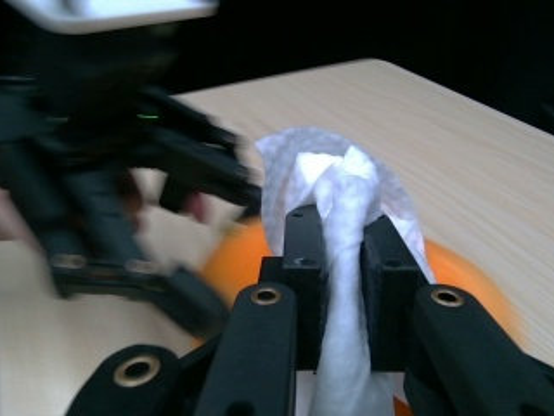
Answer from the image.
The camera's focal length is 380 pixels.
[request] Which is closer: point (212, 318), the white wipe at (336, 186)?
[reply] the white wipe at (336, 186)
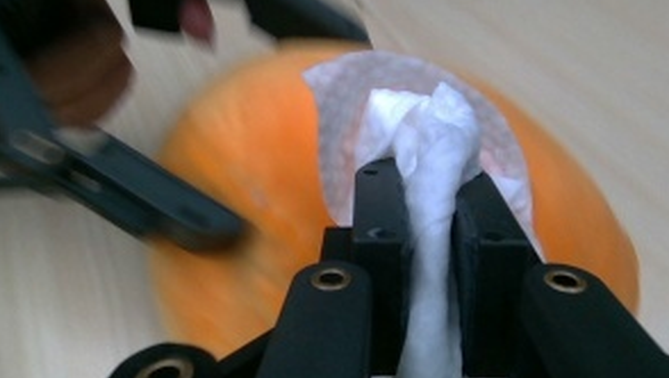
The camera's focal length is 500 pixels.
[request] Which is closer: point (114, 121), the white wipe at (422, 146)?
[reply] the white wipe at (422, 146)
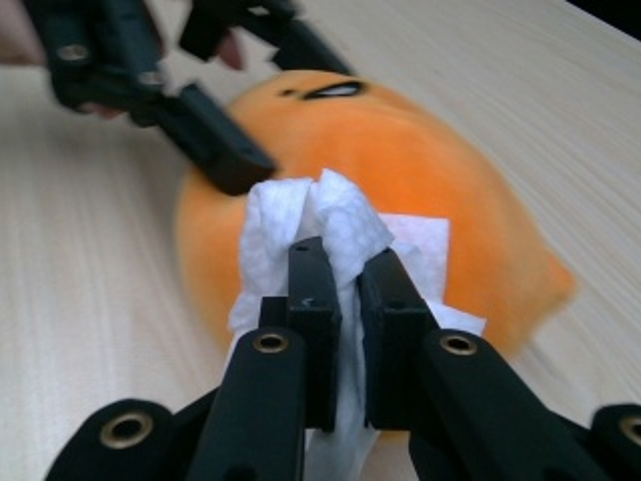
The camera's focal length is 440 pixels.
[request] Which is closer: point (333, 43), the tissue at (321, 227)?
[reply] the tissue at (321, 227)
